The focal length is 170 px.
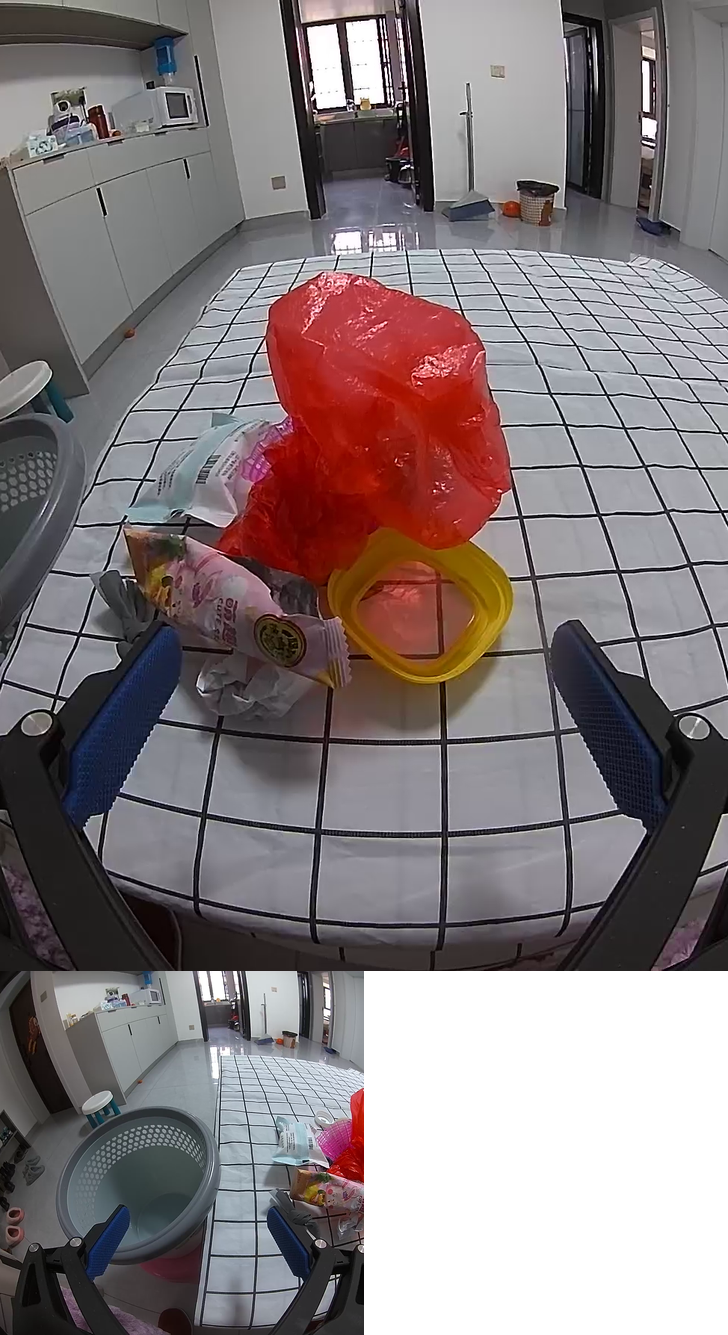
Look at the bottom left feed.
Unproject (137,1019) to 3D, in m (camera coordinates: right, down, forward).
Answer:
(-0.486, -1.355, 1.306)

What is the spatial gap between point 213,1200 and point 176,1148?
181mm

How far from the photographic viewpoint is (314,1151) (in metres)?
0.160

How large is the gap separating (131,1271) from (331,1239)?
622mm

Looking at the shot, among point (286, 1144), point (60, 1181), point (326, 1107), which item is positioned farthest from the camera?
point (326, 1107)

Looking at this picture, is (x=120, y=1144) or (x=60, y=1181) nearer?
(x=60, y=1181)

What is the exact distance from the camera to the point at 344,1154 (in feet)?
0.422

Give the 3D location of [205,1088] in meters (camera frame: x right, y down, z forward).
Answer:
(0.184, -0.516, 1.304)

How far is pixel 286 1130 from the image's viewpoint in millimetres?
198

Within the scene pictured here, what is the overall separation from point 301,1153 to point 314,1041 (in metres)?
4.790

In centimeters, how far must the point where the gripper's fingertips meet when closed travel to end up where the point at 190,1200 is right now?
32.7

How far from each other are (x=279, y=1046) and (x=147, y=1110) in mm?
2885

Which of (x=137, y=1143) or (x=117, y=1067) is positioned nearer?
(x=137, y=1143)

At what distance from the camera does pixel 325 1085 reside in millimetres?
320

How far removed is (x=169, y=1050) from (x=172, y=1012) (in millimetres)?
822

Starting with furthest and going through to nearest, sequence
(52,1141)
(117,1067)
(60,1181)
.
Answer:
(52,1141) → (117,1067) → (60,1181)

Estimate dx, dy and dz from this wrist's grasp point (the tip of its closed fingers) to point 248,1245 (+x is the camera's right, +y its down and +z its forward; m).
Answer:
(0.052, 0.054, 0.015)

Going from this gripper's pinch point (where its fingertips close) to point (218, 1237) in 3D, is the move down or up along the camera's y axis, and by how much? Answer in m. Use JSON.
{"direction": "down", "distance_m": 0.048}

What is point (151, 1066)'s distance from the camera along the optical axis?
183.2 cm

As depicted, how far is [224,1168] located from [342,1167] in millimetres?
151

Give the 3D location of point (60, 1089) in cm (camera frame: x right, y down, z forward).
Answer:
(-147.2, -75.8, 157.5)

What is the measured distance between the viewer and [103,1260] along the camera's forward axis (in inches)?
2.76

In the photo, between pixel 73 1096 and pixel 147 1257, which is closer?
pixel 147 1257

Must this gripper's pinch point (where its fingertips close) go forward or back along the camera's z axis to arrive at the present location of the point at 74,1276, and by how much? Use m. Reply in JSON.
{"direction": "back", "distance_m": 0.084}

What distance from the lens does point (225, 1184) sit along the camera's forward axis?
198mm

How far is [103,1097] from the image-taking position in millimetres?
1099

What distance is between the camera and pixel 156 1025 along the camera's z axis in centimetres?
173.8
